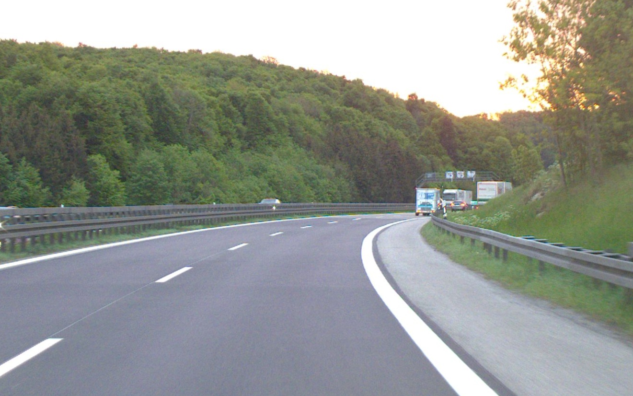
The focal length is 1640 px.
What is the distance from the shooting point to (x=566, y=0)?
56057 millimetres

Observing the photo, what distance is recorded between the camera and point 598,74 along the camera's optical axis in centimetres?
5514

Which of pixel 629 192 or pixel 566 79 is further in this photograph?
pixel 566 79

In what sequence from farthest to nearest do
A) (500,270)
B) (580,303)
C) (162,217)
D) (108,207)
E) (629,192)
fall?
(162,217) → (108,207) → (629,192) → (500,270) → (580,303)

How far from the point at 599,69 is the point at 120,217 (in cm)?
1730

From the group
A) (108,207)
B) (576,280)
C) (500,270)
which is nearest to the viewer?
(576,280)

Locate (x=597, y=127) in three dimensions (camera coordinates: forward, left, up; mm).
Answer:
(56840, -9667, 2395)

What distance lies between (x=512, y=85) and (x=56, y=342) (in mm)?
41618

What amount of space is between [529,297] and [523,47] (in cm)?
3074

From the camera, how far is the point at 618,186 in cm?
5507

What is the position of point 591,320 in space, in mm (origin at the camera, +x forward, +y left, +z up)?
(21152, -3532, -1565)

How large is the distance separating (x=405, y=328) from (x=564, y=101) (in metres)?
42.3

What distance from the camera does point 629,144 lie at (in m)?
58.7

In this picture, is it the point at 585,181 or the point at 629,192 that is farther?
the point at 585,181

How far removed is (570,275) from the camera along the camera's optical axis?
85.0 ft

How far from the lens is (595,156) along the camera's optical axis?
200 feet

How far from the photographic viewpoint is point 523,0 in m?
56.3

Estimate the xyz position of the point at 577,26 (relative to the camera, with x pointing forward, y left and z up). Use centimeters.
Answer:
(5519, -872, 570)

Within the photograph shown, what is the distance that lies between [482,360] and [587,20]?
4086cm

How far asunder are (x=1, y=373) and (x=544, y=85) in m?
44.7

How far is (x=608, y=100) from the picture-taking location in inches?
2126

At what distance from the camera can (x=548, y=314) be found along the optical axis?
22.1 meters

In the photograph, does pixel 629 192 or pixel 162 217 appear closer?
pixel 629 192
